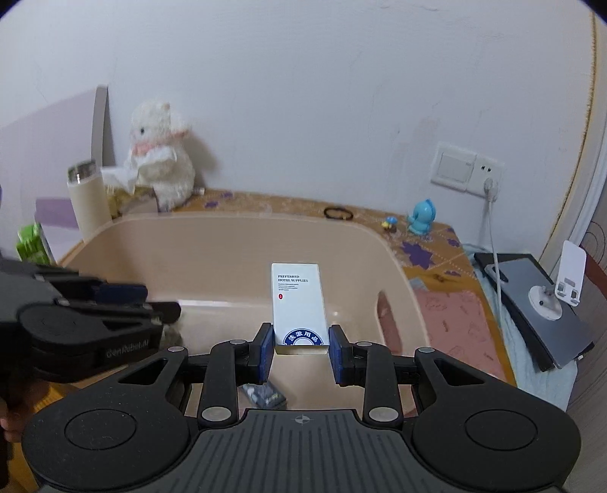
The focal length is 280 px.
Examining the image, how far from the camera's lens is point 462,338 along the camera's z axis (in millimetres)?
224

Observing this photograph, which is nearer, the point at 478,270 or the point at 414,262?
the point at 414,262

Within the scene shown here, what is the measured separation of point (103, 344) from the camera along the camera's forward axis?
9.7 cm

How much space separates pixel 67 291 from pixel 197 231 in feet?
0.53

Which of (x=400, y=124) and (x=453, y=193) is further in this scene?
(x=453, y=193)

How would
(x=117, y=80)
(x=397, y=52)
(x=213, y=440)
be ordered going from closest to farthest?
(x=213, y=440), (x=397, y=52), (x=117, y=80)

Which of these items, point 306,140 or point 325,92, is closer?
point 325,92

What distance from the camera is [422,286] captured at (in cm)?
33.9

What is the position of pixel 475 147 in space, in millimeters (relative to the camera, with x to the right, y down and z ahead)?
(354, -242, 468)

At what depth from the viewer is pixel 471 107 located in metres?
0.42

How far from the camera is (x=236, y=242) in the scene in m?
0.29

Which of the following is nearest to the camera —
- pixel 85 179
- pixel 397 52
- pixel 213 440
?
pixel 213 440

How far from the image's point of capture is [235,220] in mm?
280

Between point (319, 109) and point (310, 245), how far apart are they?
341 mm

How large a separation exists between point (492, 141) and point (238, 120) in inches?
20.99

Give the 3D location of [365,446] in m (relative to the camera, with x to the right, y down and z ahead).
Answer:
(0.012, 0.036, 0.047)

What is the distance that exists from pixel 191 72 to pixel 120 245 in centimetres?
42.6

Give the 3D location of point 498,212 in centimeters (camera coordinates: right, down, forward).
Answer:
(45.3, -12.1, 53.9)

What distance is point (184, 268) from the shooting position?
310 mm

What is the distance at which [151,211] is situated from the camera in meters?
0.48

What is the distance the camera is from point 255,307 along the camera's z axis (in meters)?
0.33

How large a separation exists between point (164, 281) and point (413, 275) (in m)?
0.36

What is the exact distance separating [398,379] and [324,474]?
0.05 metres
